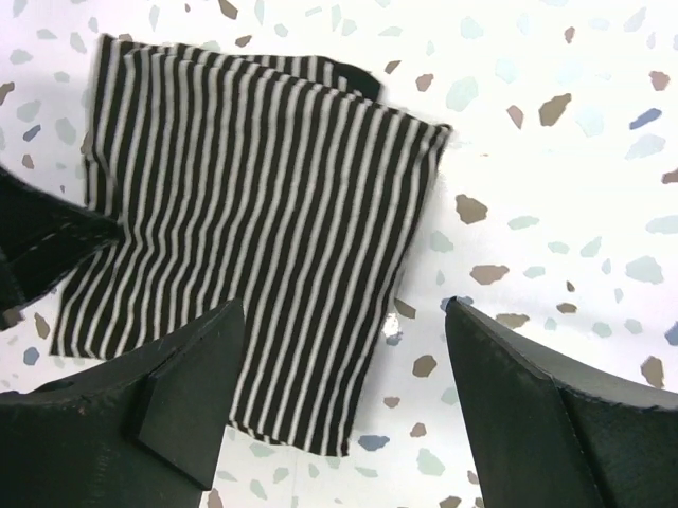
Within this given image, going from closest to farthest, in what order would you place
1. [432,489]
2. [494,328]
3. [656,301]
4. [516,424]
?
[516,424] < [494,328] < [656,301] < [432,489]

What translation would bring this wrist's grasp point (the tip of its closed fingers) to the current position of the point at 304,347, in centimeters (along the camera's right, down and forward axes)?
(-2.4, 3.3, 9.6)

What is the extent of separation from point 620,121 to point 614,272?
3.21 inches

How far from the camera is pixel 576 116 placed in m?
0.22

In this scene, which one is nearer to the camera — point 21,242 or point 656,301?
point 21,242

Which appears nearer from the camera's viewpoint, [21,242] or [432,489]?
[21,242]

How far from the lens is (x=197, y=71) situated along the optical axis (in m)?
0.24

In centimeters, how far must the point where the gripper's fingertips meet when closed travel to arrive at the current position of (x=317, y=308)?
9.6

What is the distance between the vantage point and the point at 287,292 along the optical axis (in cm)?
24.7

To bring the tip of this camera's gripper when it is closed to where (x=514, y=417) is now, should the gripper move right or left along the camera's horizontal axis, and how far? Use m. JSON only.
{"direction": "right", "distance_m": 0.037}

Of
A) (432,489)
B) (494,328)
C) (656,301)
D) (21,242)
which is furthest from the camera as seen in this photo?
(432,489)

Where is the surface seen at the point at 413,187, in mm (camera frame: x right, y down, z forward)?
(36, -40, 230)

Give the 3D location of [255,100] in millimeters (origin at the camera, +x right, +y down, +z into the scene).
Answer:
(-53, -93, 240)

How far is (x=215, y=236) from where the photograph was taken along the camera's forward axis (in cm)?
25.4

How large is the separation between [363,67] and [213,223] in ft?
0.42

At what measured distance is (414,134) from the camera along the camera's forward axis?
0.23 metres

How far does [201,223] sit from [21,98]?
160 mm

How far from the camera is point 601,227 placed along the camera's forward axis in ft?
0.75

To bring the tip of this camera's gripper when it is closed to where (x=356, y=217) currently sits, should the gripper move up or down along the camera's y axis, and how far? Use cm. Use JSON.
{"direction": "up", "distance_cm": 4.2}

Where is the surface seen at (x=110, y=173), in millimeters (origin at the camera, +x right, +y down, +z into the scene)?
(-150, -56, 262)

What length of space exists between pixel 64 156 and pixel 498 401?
309 mm

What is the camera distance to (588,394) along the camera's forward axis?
6.7cm

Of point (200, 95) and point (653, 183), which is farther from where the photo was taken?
point (200, 95)

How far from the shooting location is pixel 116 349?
267 millimetres

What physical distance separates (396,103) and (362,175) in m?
0.05

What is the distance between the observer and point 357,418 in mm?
265

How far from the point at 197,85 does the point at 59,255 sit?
0.12 meters
